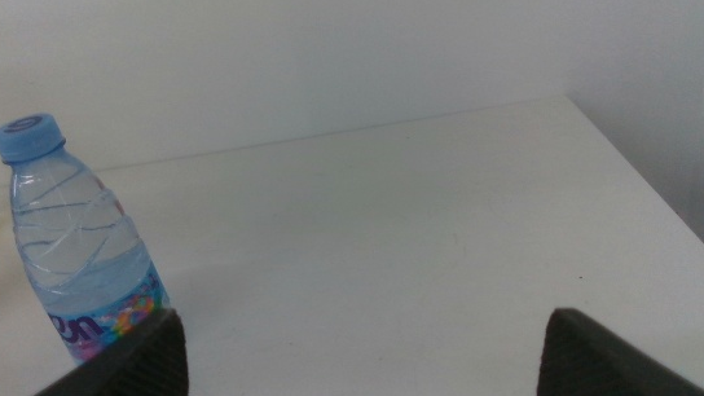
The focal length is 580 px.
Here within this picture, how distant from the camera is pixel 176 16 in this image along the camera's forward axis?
1.897 ft

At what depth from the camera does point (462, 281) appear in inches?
15.80

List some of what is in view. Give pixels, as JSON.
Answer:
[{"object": "water bottle", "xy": [74, 242]}]

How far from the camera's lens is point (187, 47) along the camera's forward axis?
595mm

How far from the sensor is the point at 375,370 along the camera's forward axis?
0.34 meters

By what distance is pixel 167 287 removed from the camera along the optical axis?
0.44m

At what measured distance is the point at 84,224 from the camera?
31.4cm

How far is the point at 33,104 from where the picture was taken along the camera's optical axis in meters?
0.62

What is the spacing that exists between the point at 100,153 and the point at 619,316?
54.8cm

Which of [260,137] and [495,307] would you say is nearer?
[495,307]

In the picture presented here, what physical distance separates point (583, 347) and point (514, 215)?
371 mm

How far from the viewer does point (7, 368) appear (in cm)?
38.4

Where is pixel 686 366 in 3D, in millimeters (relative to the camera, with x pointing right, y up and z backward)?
(176, -89, -317)

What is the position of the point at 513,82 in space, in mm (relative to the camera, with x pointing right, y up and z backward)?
(170, 123, -631)

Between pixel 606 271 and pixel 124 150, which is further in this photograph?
pixel 124 150

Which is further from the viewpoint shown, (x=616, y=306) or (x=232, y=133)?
(x=232, y=133)

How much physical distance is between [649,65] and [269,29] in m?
0.40

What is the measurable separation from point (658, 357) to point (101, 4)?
55.4 cm
